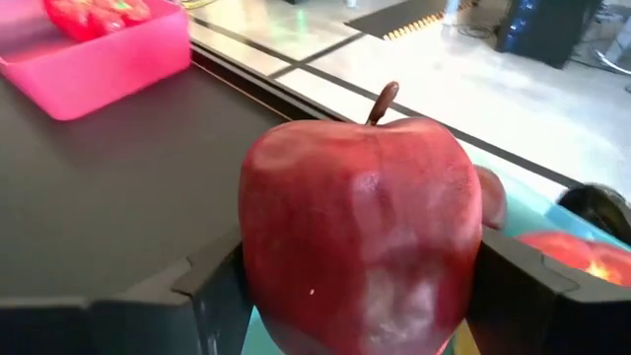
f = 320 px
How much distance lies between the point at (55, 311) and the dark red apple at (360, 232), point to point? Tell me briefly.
Approximately 0.052 metres.
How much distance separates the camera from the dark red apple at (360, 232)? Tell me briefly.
Maybe 0.070 metres.
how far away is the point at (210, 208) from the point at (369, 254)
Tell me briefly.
0.206 metres or so.
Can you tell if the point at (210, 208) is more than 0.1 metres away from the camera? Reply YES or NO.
YES
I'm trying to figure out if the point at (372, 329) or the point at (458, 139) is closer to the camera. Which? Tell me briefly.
the point at (372, 329)
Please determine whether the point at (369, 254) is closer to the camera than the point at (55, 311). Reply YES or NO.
NO
